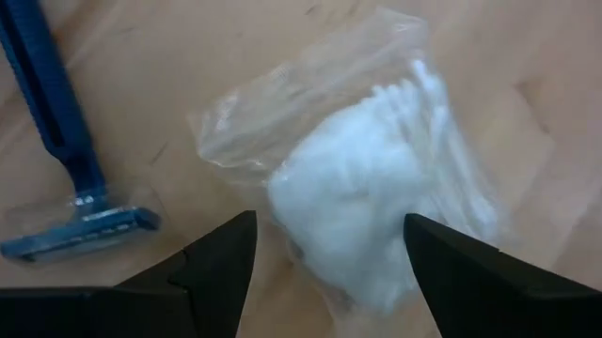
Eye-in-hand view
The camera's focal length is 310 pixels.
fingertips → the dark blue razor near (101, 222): 0.073 metres
